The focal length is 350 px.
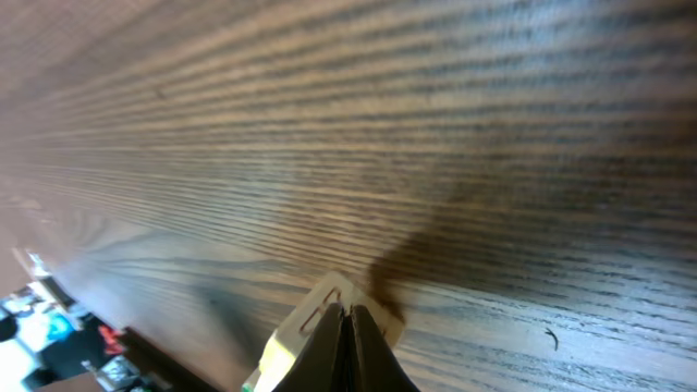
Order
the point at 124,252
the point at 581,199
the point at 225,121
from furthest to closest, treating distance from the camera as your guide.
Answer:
the point at 124,252, the point at 225,121, the point at 581,199

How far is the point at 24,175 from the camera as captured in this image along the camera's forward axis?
1.093ft

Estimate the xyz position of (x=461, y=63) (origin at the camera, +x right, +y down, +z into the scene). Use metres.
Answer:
(0.020, -0.022, 0.061)

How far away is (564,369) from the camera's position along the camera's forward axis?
0.082 metres

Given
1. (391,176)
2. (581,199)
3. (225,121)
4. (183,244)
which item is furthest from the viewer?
(183,244)

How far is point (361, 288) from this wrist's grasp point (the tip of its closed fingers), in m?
0.019

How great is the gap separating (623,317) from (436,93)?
2.22 inches

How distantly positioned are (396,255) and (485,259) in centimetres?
2.4

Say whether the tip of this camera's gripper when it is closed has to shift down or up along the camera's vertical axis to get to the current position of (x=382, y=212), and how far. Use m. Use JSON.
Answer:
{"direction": "up", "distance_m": 0.030}

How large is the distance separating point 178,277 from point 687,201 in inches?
9.23

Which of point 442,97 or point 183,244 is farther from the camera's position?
point 183,244

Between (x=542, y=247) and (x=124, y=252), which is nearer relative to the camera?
(x=542, y=247)

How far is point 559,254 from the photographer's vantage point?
2.69 inches

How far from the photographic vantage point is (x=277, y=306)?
0.515ft

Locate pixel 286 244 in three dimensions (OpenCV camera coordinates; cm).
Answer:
(-2.1, 1.8, 12.4)

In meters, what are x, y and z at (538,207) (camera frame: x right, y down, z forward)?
(0.036, 0.002, 0.066)

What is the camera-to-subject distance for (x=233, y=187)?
0.410 feet

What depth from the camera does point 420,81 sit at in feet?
0.217

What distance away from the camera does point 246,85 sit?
9.4cm

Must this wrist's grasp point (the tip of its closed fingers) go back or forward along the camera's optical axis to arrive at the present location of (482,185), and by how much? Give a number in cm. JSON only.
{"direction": "back", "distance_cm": 2.5}

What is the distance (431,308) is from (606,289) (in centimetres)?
4.3

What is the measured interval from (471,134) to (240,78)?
62 millimetres

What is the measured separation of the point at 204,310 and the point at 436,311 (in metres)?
0.176

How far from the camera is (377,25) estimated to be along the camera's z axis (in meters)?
0.065

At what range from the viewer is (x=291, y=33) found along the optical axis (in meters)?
0.077

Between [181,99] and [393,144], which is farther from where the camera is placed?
[181,99]

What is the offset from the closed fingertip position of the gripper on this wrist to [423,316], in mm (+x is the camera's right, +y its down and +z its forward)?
(23, 0, 7)
